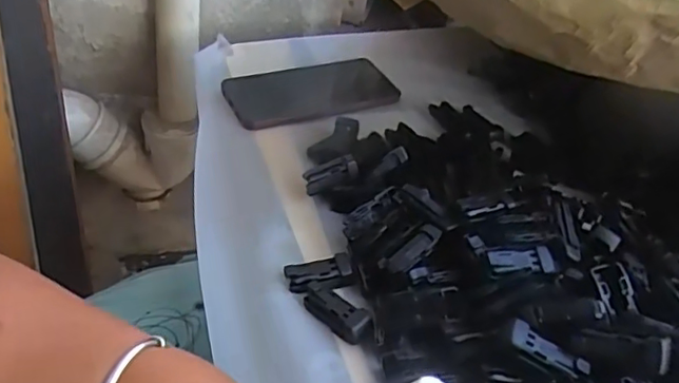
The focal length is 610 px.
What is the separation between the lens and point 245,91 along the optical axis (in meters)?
0.584

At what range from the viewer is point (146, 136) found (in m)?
0.763

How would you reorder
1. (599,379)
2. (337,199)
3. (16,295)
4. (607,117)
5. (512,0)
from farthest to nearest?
(607,117), (337,199), (512,0), (599,379), (16,295)

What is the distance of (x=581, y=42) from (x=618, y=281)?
169 mm

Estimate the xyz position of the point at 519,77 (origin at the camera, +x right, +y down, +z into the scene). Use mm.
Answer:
(184, -117, 633)

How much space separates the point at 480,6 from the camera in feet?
1.469

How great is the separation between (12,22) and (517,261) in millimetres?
531

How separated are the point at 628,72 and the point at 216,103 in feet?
1.120

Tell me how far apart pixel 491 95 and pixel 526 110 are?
4.4 centimetres

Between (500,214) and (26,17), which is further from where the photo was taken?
(26,17)

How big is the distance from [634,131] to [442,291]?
0.908 feet

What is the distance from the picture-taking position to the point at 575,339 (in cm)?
34.8

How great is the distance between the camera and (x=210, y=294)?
1.316 feet

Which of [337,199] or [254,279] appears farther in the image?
[337,199]

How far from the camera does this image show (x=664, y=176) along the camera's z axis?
514mm

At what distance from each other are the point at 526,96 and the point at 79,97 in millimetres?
515

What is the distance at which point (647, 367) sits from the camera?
336mm

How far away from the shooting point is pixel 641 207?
507 mm

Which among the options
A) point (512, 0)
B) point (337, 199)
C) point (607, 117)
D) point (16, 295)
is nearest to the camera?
point (16, 295)

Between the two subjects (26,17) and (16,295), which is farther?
(26,17)

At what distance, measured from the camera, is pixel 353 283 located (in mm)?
430

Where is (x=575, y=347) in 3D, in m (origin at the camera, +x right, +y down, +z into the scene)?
(0.130, 0.086, 0.348)

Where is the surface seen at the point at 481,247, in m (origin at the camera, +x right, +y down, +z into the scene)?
(0.092, 0.036, 0.404)
